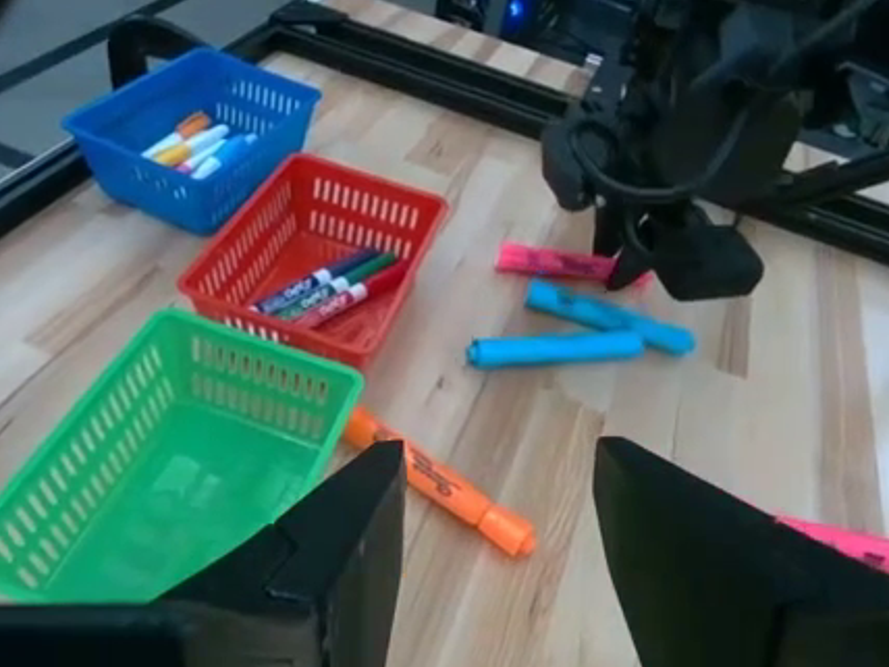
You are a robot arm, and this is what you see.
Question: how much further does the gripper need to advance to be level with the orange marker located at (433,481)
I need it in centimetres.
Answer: 21.2

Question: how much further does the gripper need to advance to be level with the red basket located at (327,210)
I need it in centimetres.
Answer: 38.1

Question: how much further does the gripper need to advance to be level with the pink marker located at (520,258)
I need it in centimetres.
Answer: 39.1

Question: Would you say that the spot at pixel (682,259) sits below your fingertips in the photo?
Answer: no

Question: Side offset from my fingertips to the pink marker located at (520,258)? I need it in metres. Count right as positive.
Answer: 0.044

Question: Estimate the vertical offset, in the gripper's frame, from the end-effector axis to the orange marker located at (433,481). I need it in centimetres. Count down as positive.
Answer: 12.6

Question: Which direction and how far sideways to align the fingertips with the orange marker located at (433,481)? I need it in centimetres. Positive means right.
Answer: -1.7

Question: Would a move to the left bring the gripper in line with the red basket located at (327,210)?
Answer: yes

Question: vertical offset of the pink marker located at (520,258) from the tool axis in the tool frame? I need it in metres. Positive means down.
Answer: 0.046

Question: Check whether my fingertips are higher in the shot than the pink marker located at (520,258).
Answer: no

